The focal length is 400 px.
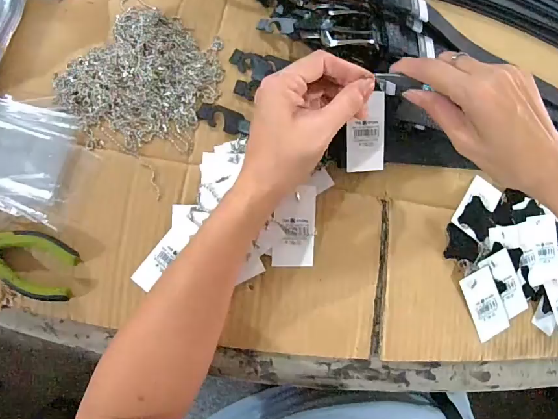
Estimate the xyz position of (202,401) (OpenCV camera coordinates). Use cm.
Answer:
(-8.8, 21.4, 40.5)

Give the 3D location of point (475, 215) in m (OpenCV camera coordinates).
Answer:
(0.197, 0.005, 0.367)

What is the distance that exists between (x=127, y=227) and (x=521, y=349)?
410mm

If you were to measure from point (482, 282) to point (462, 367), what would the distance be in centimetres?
8.7

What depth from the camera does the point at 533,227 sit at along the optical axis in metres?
0.360

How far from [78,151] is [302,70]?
0.203 m

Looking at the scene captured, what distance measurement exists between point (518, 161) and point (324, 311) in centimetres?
20.2

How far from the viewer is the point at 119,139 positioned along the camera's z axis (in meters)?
0.328

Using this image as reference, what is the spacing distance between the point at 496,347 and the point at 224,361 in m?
0.270

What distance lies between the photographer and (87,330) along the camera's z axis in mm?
308

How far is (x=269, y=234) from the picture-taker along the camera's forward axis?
1.102 feet

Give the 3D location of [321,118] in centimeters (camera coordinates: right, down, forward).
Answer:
(3.0, -6.4, 27.4)

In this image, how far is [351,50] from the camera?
373mm

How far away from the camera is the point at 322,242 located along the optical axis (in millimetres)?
350

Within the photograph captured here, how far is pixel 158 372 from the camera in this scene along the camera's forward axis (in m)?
0.261

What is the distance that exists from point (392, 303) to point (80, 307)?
0.905 ft

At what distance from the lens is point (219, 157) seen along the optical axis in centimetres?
33.5

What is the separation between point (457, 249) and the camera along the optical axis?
1.189 ft
